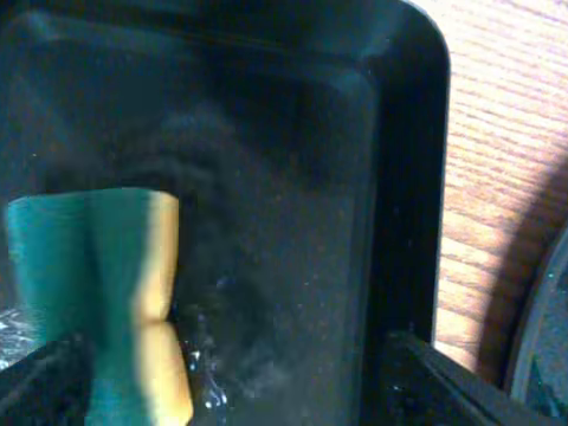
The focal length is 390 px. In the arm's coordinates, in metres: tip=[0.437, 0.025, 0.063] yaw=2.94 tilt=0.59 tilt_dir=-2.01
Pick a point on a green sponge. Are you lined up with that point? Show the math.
Green sponge: at (95, 237)
Going straight down, the gripper lands at: (210, 312)
Offset right in the picture ≈ -0.041 m
Offset up in the picture ≈ 0.029 m
Picture right, in the arm's axes = (cos(yaw), sin(yaw)) = (cos(2.94), sin(2.94)) = (-0.980, 0.200)
Picture up, in the arm's axes = (-sin(yaw), cos(yaw)) = (-0.200, -0.980)
Move = offset right * picture right + offset up * picture up = -0.041 * (-0.980, 0.200) + 0.029 * (-0.200, -0.980) = (0.034, -0.037) m
New position = tip + move = (0.437, 0.025) + (0.034, -0.037) = (0.471, -0.012) m
Distance to move = sqrt(0.034^2 + (-0.037)^2) = 0.050 m
Lined up (within 0.02 m)? 0.050 >= 0.02, so no
